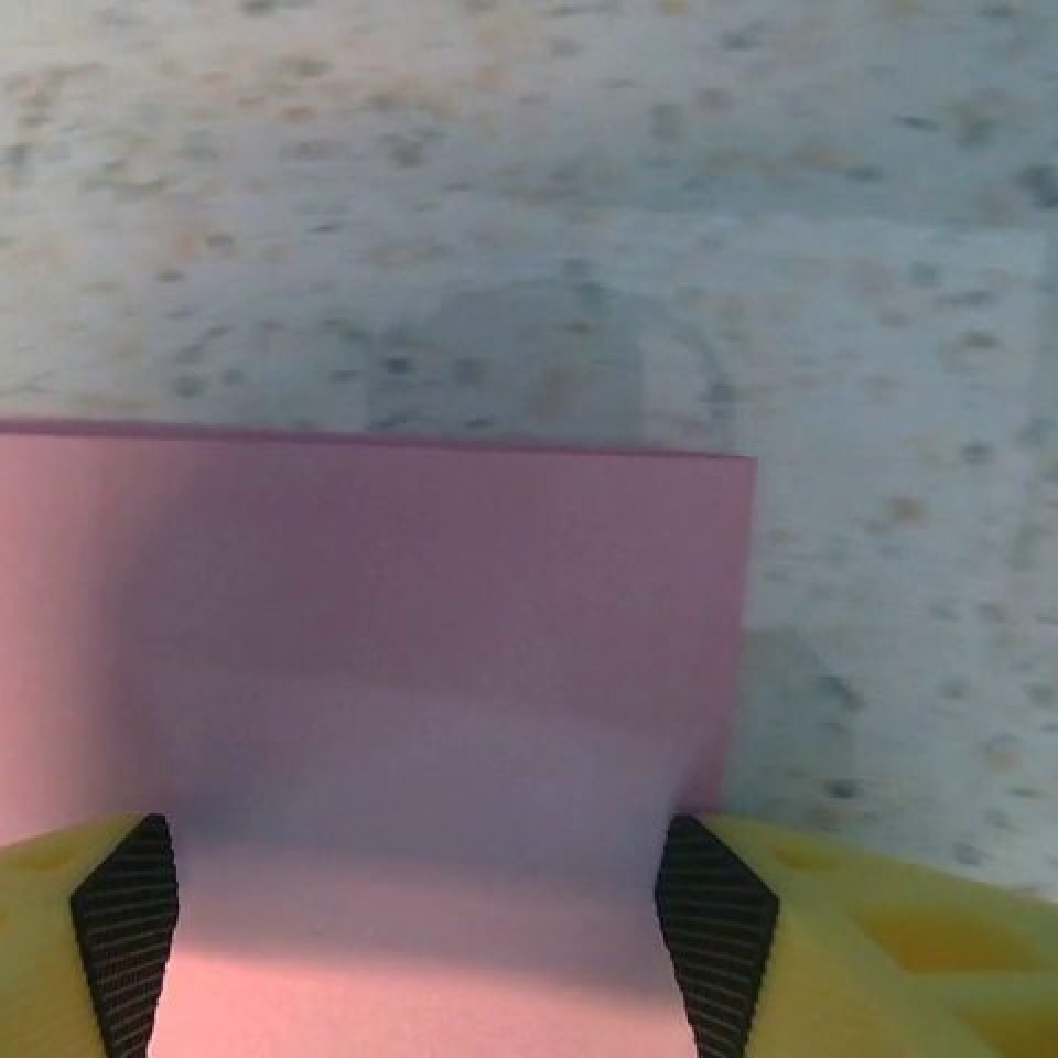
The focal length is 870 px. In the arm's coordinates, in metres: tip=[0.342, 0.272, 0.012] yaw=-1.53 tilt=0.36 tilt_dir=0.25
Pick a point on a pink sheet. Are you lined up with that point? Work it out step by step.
Pink sheet: at (413, 684)
Where the gripper would land: (422, 849)
Offset right in the image ≈ -0.001 m
Offset up in the image ≈ 0.018 m
Image right, in the arm's axes = (cos(yaw), sin(yaw)) = (cos(-1.53), sin(-1.53)) = (0.041, -0.999)
Image up, in the arm's axes = (-sin(yaw), cos(yaw)) = (0.999, 0.041)
Move = offset right × image right + offset up × image up = -0.001 × (0.041, -0.999) + 0.018 × (0.999, 0.041) = (0.018, 0.002) m
Target = tip + move = (0.342, 0.272) + (0.018, 0.002) = (0.360, 0.274) m
Distance to move = √(0.018² + 0.002²) = 0.018 m
Lined up (within 0.02 m)? 0.018 < 0.02, so yes
